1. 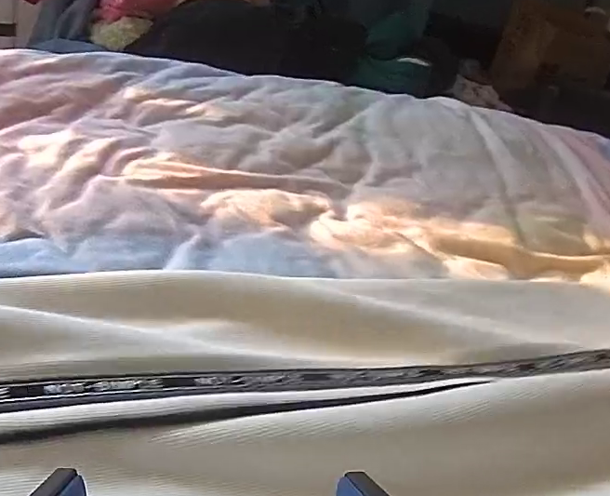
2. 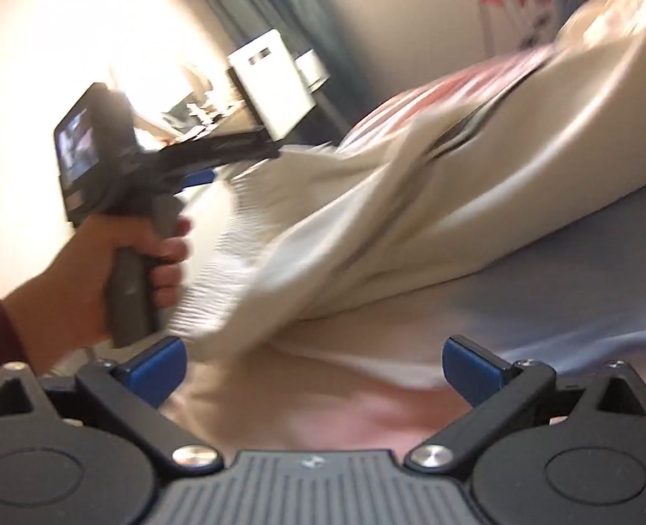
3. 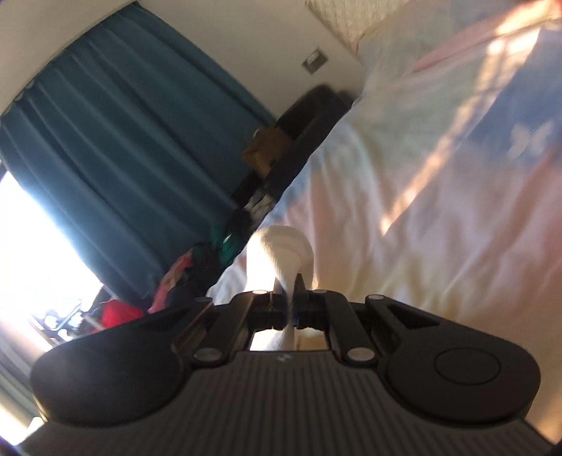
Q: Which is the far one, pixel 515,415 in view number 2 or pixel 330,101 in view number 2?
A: pixel 330,101 in view number 2
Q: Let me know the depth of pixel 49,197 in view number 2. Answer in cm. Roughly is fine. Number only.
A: 134
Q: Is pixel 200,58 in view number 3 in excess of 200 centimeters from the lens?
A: no
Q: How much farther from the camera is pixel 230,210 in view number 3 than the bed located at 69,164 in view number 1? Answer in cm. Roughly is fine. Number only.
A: 112
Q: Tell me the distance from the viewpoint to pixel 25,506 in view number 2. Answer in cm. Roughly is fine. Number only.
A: 4
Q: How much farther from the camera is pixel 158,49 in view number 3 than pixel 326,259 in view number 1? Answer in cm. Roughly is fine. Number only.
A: 99
